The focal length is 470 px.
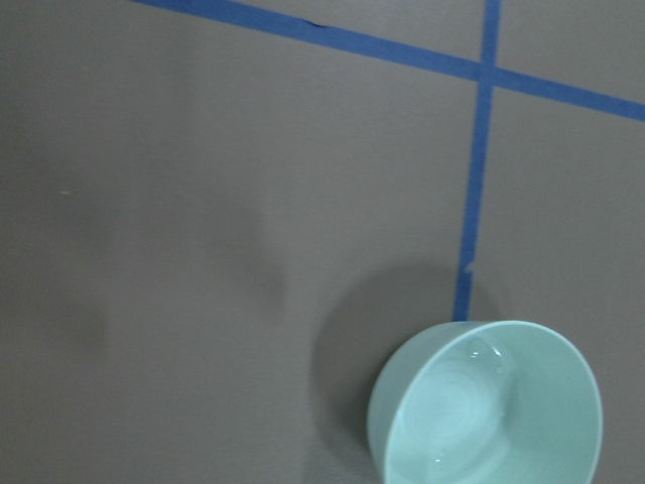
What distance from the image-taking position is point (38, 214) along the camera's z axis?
19.4cm

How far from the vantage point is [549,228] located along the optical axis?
0.27 m

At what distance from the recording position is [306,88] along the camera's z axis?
22.3 cm

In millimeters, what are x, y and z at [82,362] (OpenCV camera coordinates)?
(-104, 51, 203)

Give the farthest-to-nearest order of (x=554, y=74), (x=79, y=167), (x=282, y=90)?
(x=554, y=74)
(x=282, y=90)
(x=79, y=167)

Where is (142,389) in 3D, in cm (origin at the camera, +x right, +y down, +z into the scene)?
(-8.1, 6.6, 21.1)

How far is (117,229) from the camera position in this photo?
0.20m

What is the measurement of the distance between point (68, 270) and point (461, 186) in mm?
195

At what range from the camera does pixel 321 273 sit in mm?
232

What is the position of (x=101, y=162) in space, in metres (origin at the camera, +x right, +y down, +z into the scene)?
(-0.094, -0.035, 0.199)

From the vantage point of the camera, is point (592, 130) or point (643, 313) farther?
point (643, 313)

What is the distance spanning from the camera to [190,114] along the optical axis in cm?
20.8

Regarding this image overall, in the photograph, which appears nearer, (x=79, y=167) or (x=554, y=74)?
(x=79, y=167)

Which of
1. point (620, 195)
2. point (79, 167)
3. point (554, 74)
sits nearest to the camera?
point (79, 167)

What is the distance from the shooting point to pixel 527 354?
0.25m

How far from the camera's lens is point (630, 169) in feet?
0.94

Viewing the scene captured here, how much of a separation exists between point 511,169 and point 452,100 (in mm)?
53

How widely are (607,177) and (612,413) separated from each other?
15.0cm

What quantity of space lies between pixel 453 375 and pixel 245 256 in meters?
0.13

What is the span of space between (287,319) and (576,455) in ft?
0.54

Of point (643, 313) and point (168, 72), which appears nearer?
point (168, 72)

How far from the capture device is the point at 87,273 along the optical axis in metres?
0.20

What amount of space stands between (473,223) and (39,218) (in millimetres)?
210
